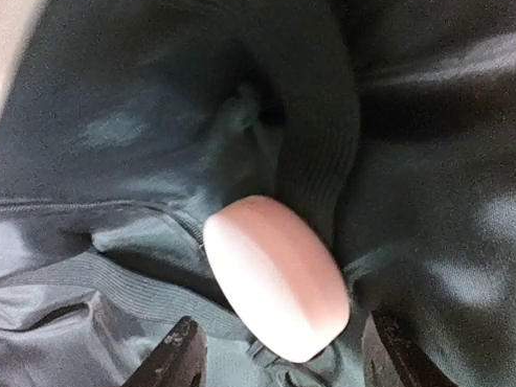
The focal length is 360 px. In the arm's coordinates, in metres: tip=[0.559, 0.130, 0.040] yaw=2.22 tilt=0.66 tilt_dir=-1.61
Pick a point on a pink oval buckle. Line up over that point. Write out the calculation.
Pink oval buckle: pixel (275, 277)
Where the gripper would land: (286, 331)
Gap right in the image ≈ -0.002 m
Gap up in the image ≈ 0.018 m
Image right, in the arm's axes = (cos(yaw), sin(yaw)) = (cos(2.22), sin(2.22)) = (-0.605, 0.797)
Image up, in the arm's axes = (-sin(yaw), cos(yaw)) = (-0.797, -0.605)
Move = gap right × image right + gap up × image up = -0.002 × (-0.605, 0.797) + 0.018 × (-0.797, -0.605) = (-0.013, -0.012) m
New position = tip + move = (0.559, 0.130) + (-0.013, -0.012) = (0.546, 0.118) m
Length of the move = √((-0.013)² + (-0.012)²) = 0.018 m
Lined up before the move (within 0.02 m)? 0.018 < 0.02, so yes
